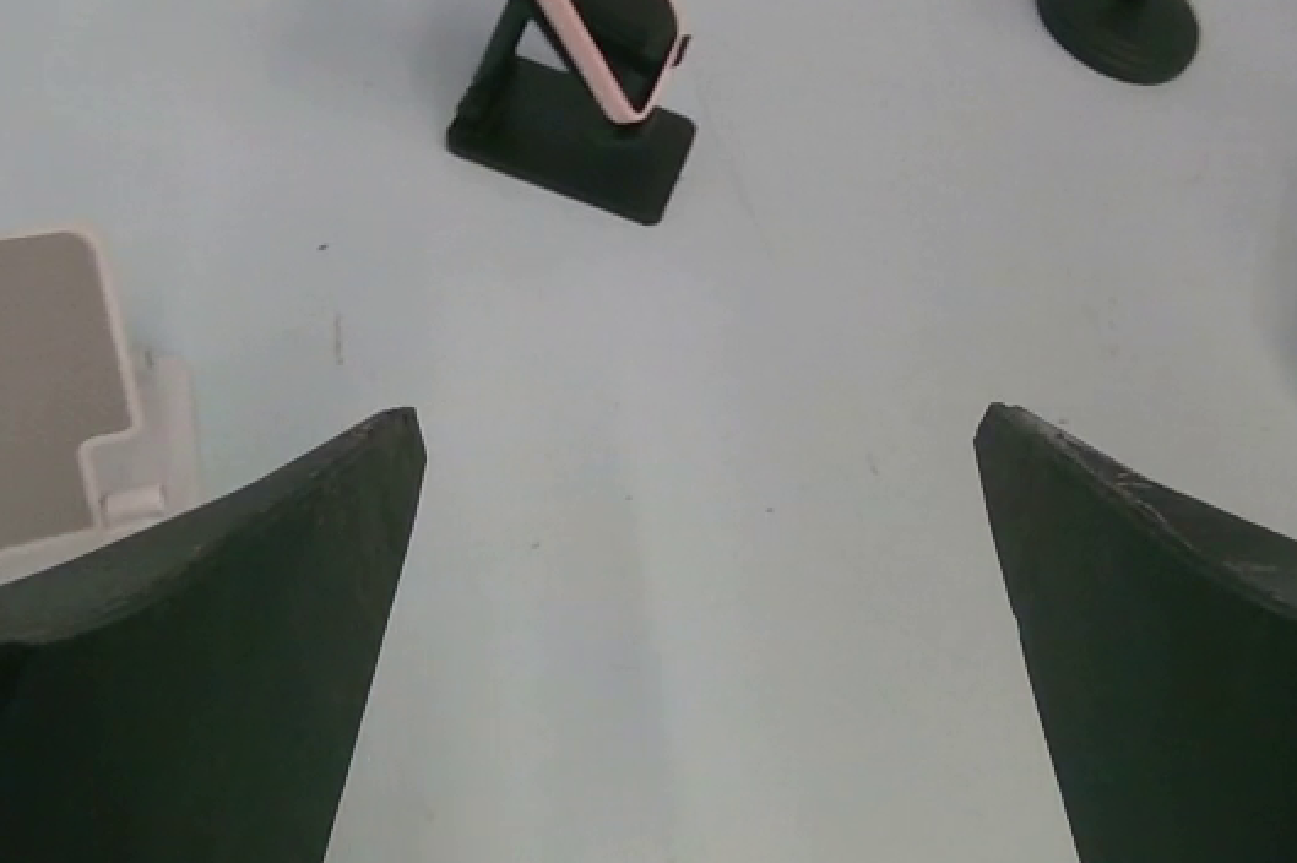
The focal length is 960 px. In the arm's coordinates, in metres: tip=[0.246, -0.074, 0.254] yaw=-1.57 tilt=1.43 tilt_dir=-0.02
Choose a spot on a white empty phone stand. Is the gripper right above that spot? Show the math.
White empty phone stand: at (15, 373)
Going straight down, the gripper lands at: (575, 683)
Offset right in the picture ≈ -0.176 m
Offset up in the picture ≈ 0.063 m
Picture right, in the arm's axes = (cos(yaw), sin(yaw)) = (cos(-1.57), sin(-1.57)) = (0.001, -1.000)
Picture up, in the arm's axes = (-sin(yaw), cos(yaw)) = (1.000, 0.001)
Move = offset right × picture right + offset up × picture up = -0.176 × (0.001, -1.000) + 0.063 × (1.000, 0.001) = (0.063, 0.176) m
Goal = tip + move = (0.246, -0.074) + (0.063, 0.176) = (0.309, 0.102) m
Distance to move = √(0.063² + 0.176²) = 0.187 m
Lined up (within 0.02 m)? 0.187 ≥ 0.02, so no
